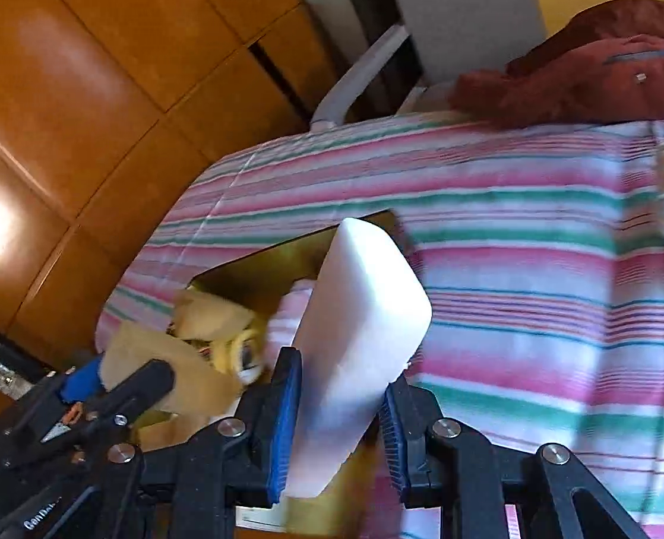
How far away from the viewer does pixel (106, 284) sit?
0.825 m
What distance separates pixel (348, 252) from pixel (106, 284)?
0.933 m
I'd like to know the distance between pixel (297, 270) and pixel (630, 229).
0.312 m
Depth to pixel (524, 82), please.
0.276 m
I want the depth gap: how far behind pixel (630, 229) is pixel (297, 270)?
0.164 m
